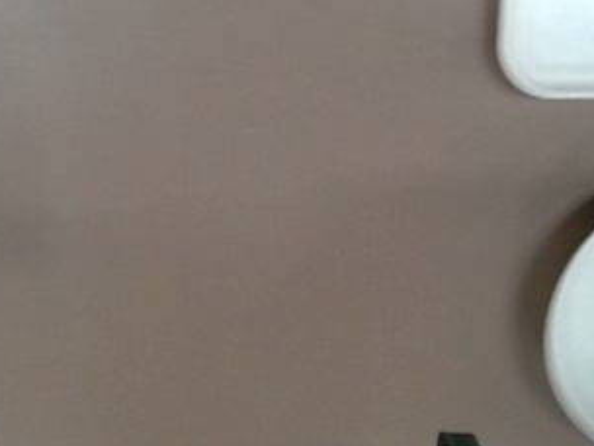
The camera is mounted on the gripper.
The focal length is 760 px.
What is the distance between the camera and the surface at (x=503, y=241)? About 0.502 metres from the camera.
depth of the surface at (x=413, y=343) It's roughly 0.521 metres from the lens.
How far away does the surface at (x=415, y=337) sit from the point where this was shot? 0.520 metres.
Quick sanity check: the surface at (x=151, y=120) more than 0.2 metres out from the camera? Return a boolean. True
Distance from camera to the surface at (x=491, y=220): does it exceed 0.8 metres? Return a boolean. False
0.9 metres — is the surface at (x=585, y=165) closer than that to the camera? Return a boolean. True
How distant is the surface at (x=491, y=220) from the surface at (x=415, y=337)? I'd say 0.094 metres.
